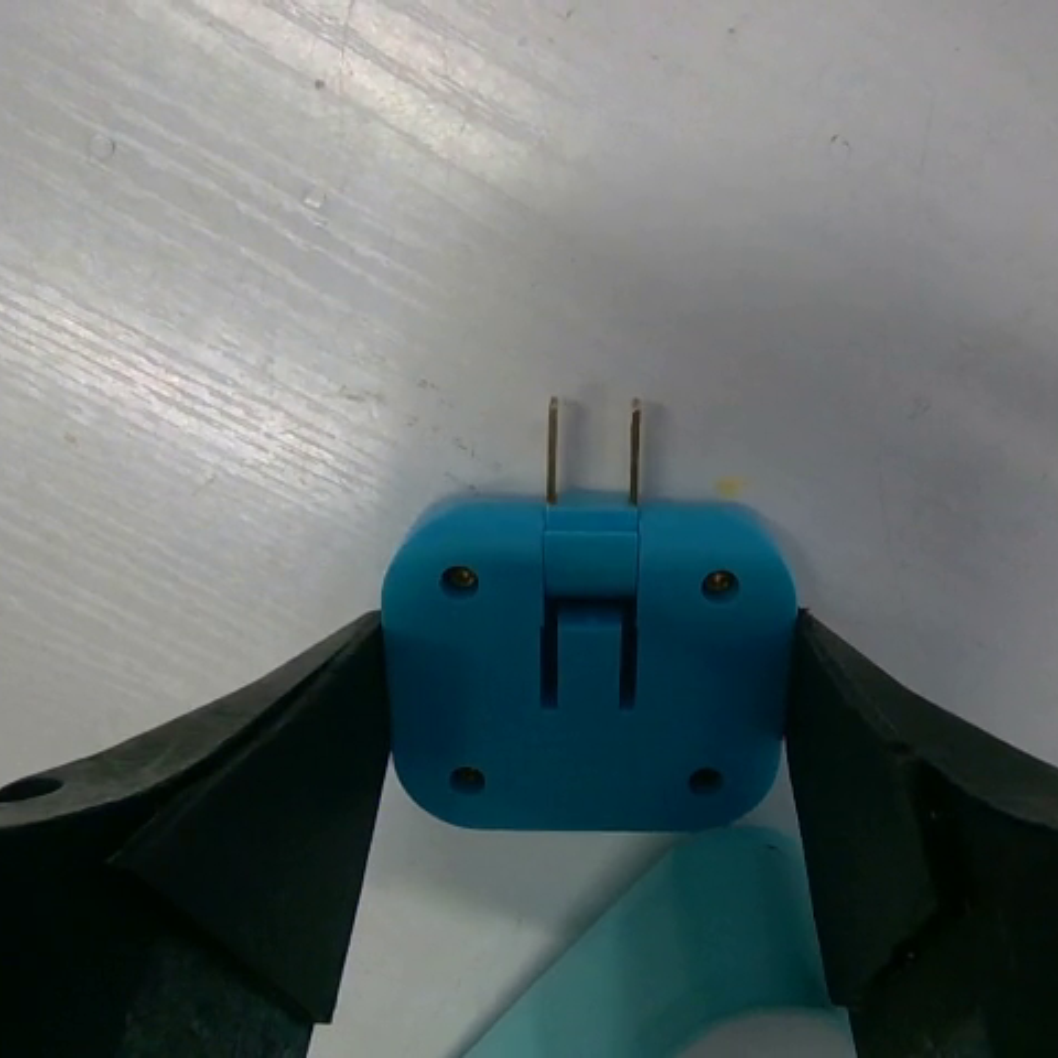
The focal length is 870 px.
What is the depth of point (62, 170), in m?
0.122
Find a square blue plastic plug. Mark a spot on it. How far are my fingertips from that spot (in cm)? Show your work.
Where the fingertips would meet: at (588, 632), depth: about 14.9 cm
Square blue plastic plug: at (589, 649), depth: about 13.3 cm
Ahead = object depth - fingertip depth = 13.3 - 14.9 = -1.6 cm
Right of the fingertips: about 0.1 cm
Down from the fingertips: about 0.1 cm
Straight-line distance = sqrt(ahead^2 + right^2 + down^2) = sqrt((-1.6)^2 + 0.1^2 + 0.1^2) = 1.6 cm
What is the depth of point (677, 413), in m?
0.137
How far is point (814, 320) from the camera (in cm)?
13.3
